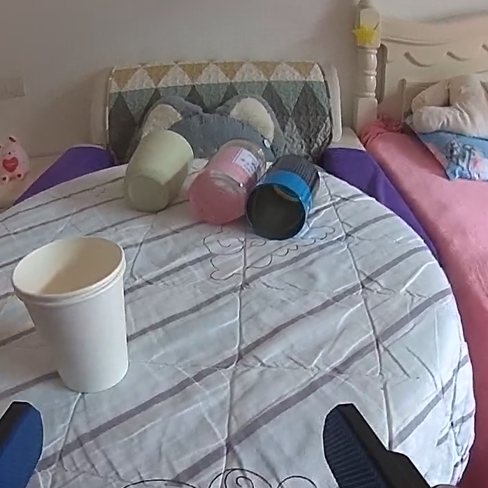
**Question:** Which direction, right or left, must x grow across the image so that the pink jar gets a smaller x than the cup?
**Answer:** left

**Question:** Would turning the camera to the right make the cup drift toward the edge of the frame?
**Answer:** yes

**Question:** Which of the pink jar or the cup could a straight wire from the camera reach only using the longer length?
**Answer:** the pink jar

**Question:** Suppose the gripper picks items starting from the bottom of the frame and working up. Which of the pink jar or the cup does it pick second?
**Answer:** the pink jar

